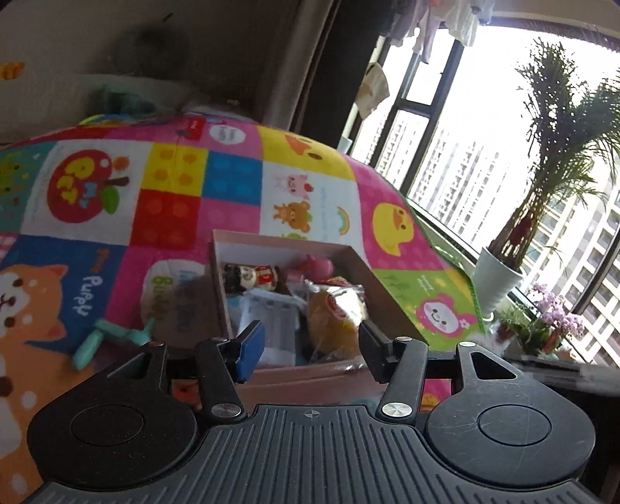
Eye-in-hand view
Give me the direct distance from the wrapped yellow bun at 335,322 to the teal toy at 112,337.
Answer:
about 7.9 inches
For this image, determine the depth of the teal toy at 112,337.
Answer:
about 8.2 inches
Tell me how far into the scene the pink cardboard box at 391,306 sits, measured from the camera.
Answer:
about 12.8 inches
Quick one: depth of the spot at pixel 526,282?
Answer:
about 60.7 inches
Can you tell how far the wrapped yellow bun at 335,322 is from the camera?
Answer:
about 9.2 inches
